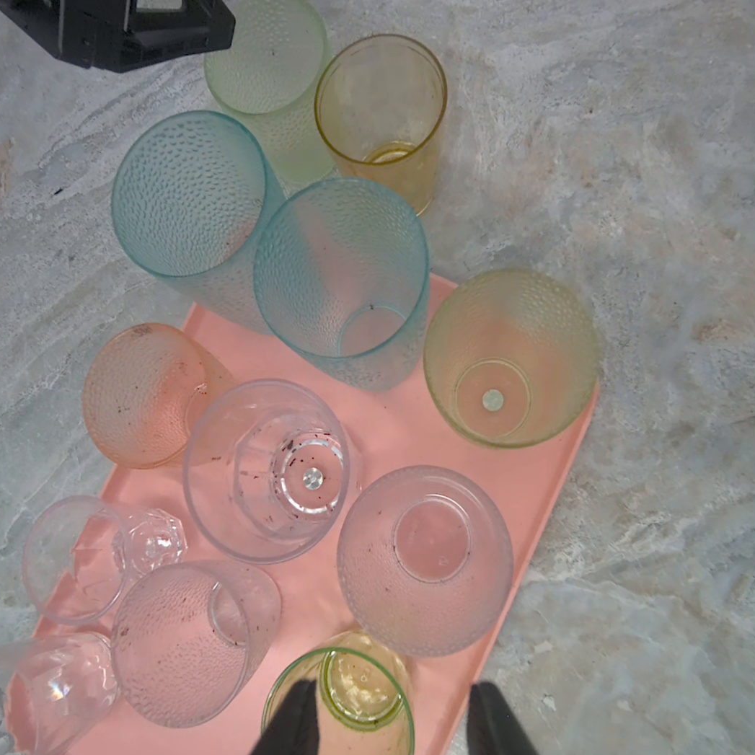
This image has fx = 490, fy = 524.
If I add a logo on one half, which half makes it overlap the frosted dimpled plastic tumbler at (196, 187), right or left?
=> left
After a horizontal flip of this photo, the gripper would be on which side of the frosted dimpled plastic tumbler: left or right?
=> left
